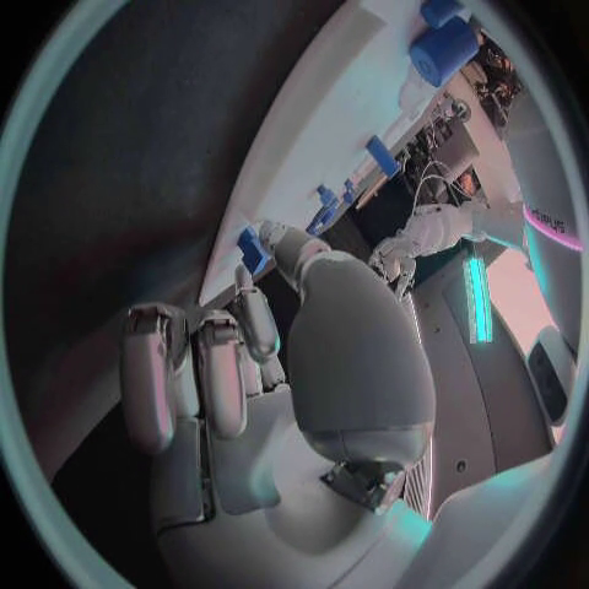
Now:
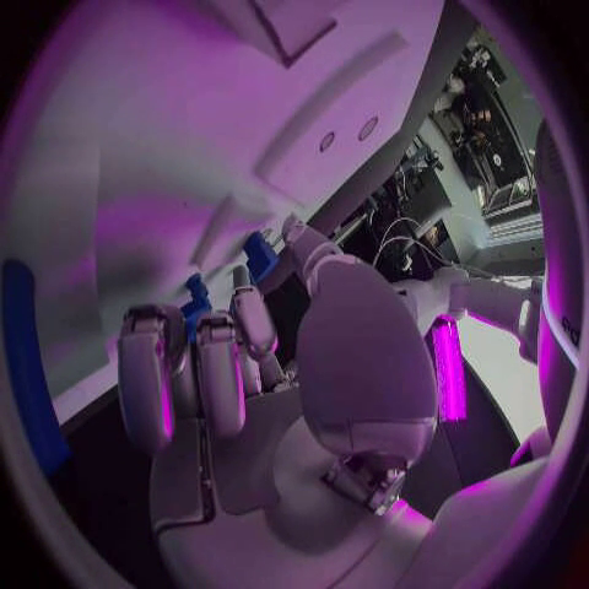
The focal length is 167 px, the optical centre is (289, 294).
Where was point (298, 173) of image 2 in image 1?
[392, 137]
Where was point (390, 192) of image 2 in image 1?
[421, 140]
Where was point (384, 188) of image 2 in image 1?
[415, 137]
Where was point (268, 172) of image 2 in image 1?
[387, 136]
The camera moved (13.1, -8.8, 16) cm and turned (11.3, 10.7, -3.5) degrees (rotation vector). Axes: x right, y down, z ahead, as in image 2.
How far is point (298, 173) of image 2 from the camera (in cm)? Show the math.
In image 1: (392, 137)
Lens distortion: too large to triangulate
Estimated depth ≈ 10.1 cm
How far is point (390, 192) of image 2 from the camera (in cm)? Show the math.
In image 1: (421, 140)
Lens distortion: too large to triangulate
Estimated depth ≈ 61.1 cm
